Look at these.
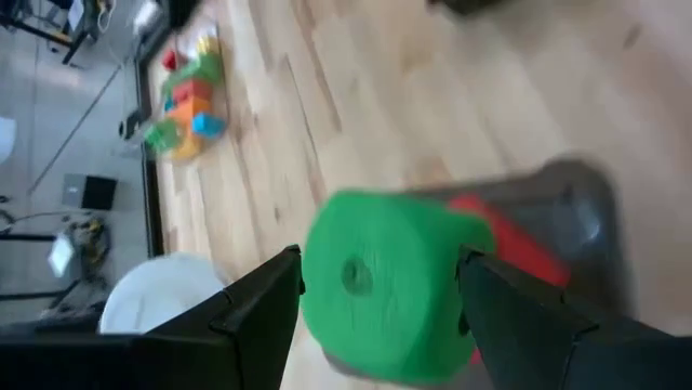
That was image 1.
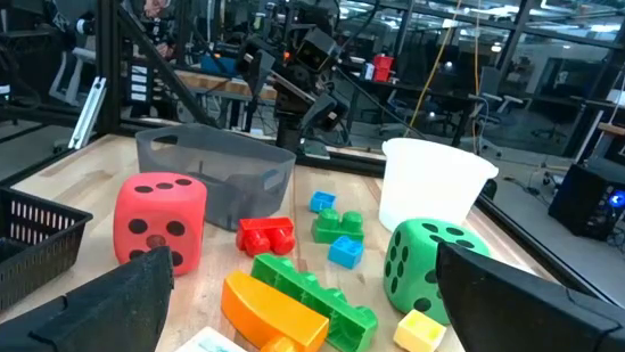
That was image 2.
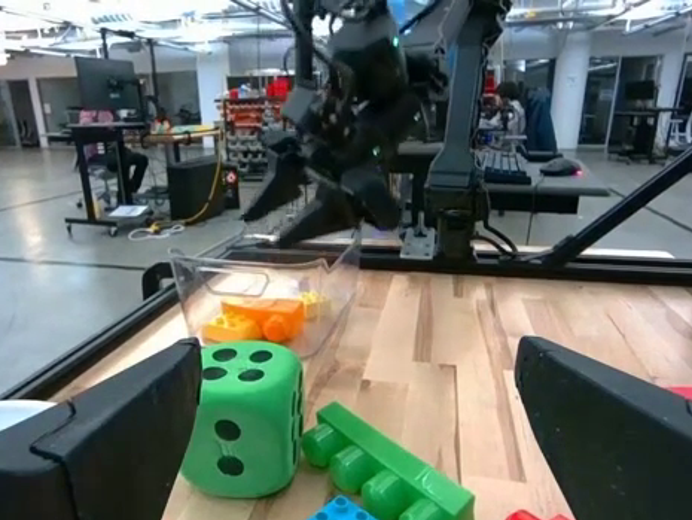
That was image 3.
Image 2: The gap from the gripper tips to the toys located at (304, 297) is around 22.2 cm.
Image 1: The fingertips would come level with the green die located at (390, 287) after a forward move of 2.4 cm.
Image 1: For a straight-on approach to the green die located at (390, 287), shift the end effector 0.6 cm right and 2.7 cm down.
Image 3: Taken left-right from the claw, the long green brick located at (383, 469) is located 2.9 cm right.
